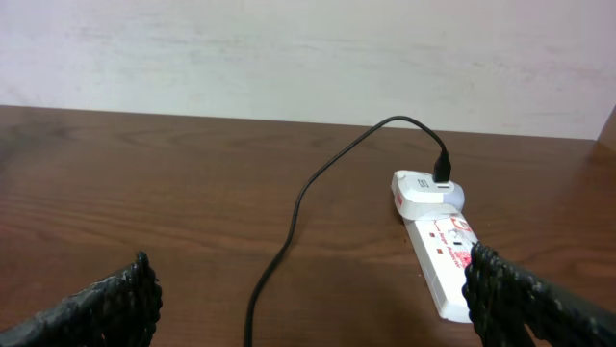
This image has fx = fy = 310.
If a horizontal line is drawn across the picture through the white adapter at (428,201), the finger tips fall below it.
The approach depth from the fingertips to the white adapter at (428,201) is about 21.8 cm.
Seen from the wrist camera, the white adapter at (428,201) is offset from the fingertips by 13.0 cm right.
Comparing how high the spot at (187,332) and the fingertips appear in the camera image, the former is lower.
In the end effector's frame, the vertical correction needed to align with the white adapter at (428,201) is 9.5 cm down.
